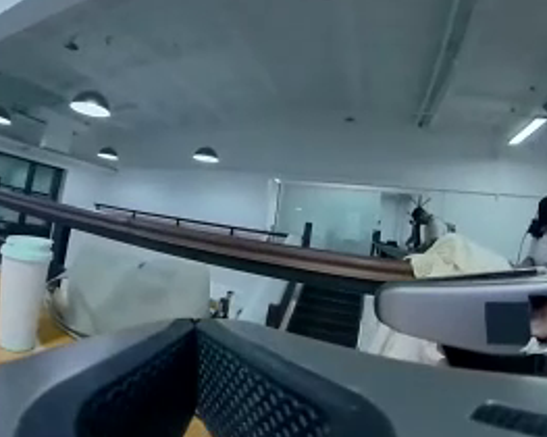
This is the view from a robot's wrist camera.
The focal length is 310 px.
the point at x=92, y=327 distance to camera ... 20.6 in
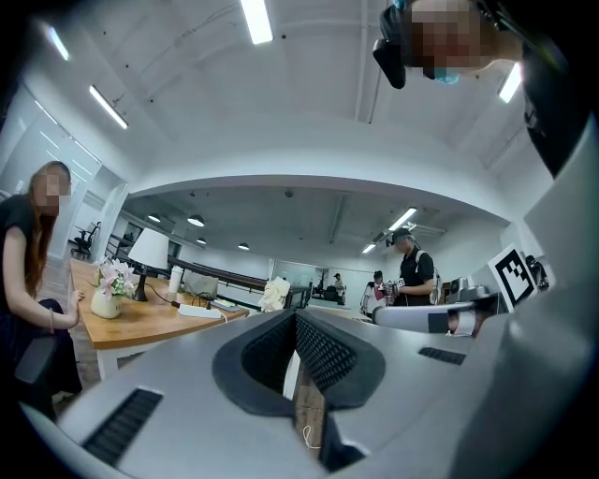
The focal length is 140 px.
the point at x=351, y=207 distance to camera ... 154.2 in
